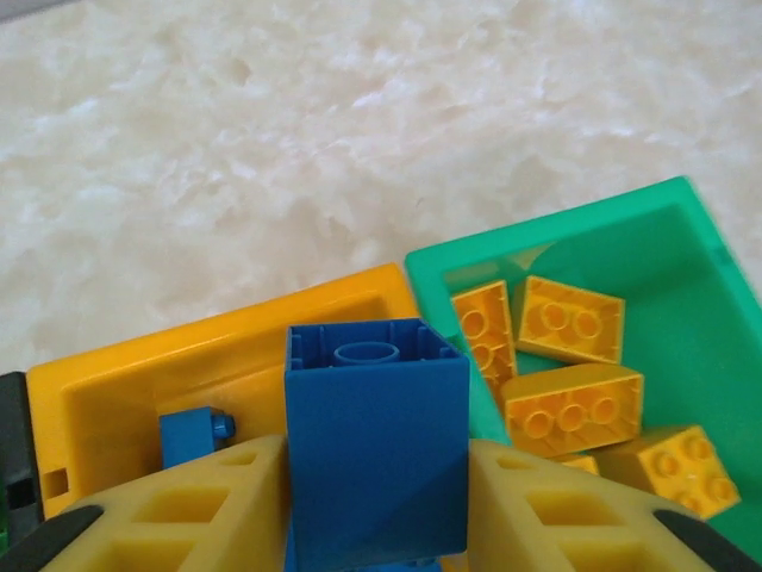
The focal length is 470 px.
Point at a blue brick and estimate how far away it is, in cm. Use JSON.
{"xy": [376, 390], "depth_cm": 7.8}
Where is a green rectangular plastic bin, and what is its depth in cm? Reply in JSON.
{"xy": [647, 247], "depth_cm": 19.2}
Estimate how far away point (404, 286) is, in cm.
15.7
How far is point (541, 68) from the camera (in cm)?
28.8
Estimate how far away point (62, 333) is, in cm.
21.7
